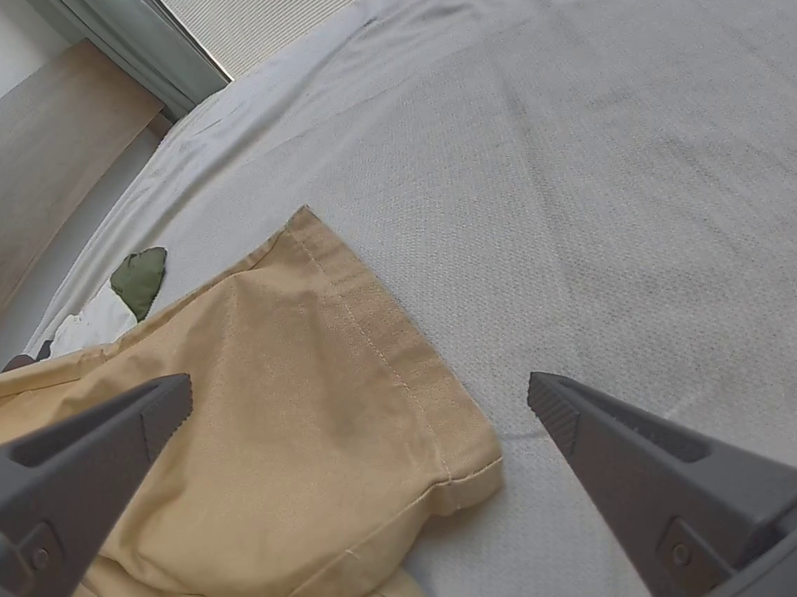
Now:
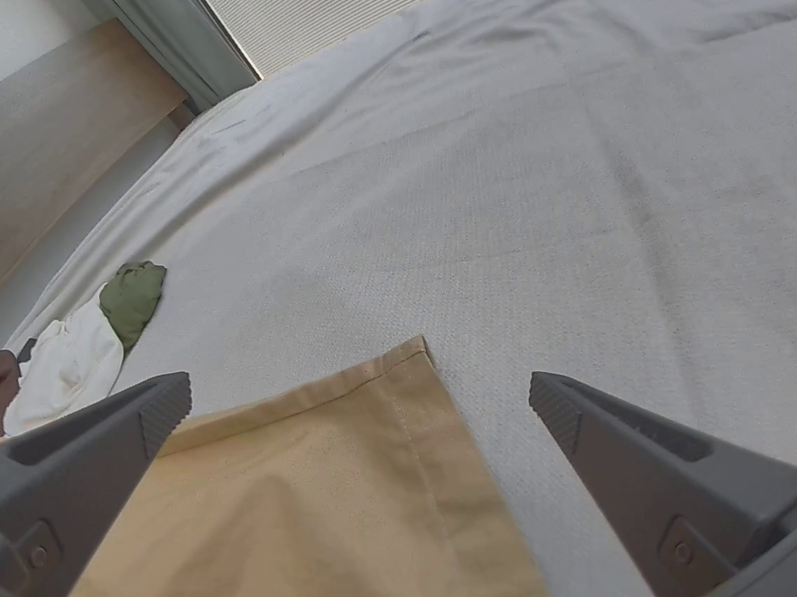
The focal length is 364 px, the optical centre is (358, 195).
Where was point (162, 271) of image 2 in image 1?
[162, 252]
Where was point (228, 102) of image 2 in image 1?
[204, 106]
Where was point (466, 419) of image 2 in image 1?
[400, 288]
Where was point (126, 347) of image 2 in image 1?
[139, 318]
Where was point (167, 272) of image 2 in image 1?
[167, 252]
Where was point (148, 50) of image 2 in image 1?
[120, 66]
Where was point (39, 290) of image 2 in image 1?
[45, 305]
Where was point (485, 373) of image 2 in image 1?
[412, 255]
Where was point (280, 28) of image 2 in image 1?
[244, 29]
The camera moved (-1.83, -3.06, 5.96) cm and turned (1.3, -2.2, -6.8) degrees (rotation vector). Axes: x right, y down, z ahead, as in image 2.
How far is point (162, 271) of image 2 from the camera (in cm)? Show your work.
Same point in image 1: (162, 252)
Lens distortion: too large to triangulate
Depth by eye ≈ 35.8 cm
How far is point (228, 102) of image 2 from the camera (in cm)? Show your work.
Same point in image 1: (204, 106)
Lens distortion: too large to triangulate
Depth by eye ≈ 108.5 cm
